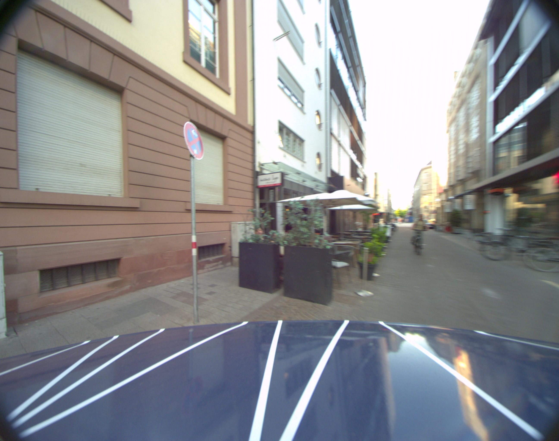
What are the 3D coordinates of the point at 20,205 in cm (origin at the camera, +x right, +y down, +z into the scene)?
(-368, -25, 278)

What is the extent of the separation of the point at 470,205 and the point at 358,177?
1103cm

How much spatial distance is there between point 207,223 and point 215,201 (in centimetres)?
87

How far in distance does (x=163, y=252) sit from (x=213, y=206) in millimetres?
1984

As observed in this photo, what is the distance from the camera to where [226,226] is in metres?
6.13

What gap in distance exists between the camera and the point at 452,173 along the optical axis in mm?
29647

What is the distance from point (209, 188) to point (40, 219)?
338 centimetres

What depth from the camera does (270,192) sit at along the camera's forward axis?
28.4ft

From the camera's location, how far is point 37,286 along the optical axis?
10.1 ft

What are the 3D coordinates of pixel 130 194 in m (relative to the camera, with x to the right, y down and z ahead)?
(-3.02, -0.56, 3.94)

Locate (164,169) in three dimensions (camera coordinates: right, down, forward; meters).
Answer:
(-2.66, -1.21, 4.49)

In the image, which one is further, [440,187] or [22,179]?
[440,187]

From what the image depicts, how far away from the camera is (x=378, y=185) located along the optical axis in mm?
63310

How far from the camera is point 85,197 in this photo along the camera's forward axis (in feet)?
11.6

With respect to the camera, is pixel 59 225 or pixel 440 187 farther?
pixel 440 187

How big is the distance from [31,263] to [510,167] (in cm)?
2243

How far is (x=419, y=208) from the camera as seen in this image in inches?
3141

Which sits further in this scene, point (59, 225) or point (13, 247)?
point (59, 225)

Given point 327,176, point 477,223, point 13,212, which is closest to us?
point 13,212

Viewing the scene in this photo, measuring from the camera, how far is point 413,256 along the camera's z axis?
349 inches

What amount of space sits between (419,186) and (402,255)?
86396 mm

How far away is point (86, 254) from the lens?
337 centimetres

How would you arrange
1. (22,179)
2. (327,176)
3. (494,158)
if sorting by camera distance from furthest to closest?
(494,158), (327,176), (22,179)
